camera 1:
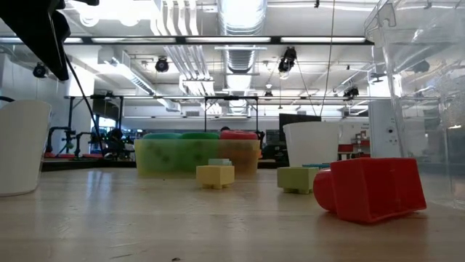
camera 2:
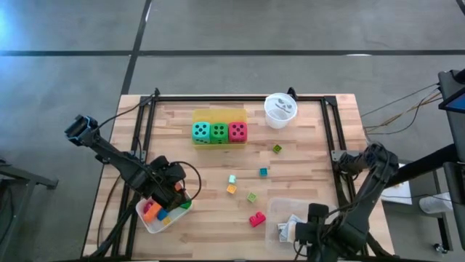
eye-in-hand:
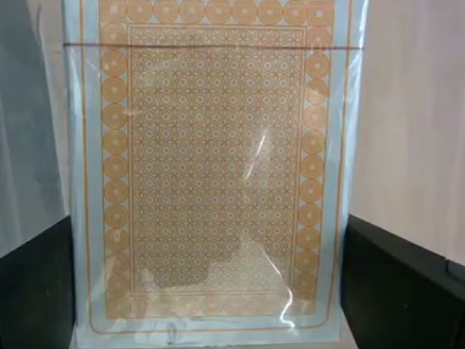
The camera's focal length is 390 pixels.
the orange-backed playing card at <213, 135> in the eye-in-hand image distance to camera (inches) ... 3.4
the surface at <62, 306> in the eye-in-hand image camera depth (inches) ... 3.1
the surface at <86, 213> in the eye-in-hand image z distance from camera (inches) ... 3.3
